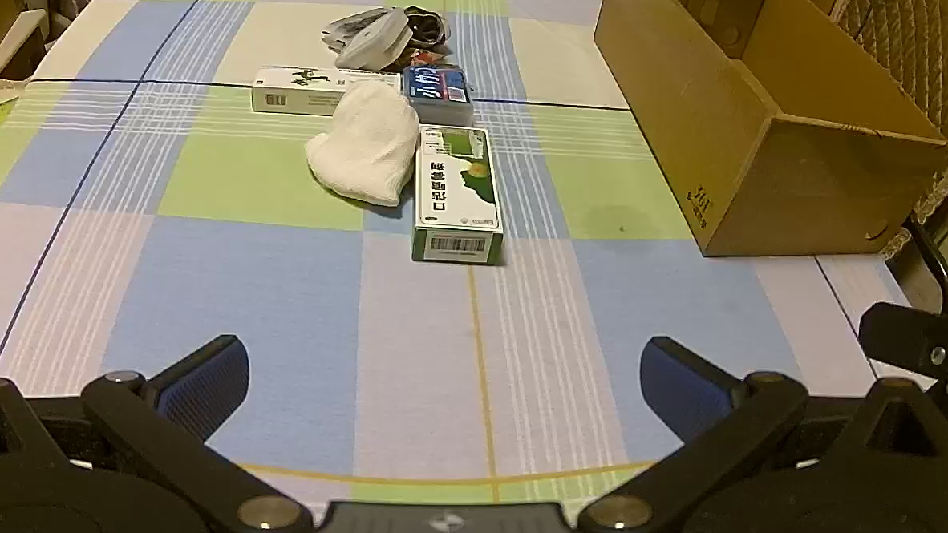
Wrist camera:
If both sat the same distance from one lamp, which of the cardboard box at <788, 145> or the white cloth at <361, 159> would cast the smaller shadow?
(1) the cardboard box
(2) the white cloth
(2)
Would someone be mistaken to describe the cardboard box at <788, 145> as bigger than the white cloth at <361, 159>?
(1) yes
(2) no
(2)
